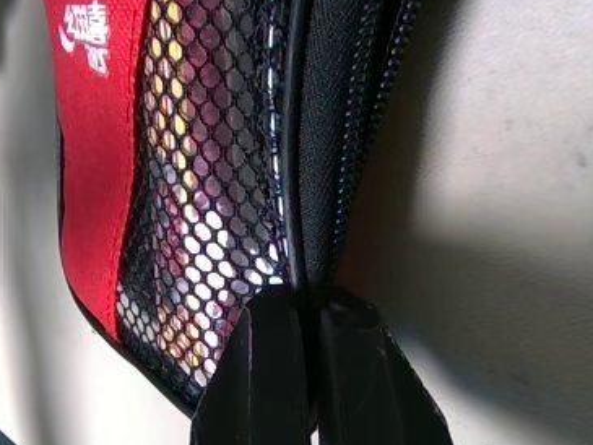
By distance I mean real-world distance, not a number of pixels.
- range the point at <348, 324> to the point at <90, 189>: 8.7 cm
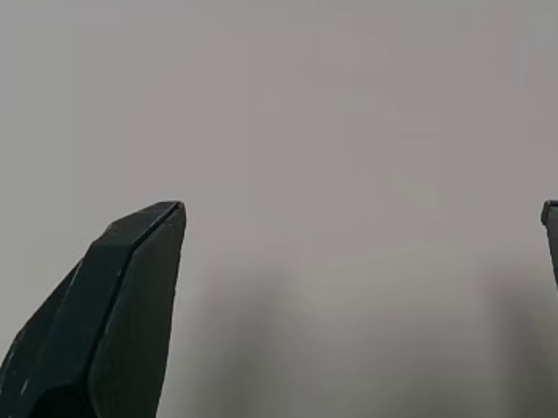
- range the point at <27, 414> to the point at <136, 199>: 10.5 cm
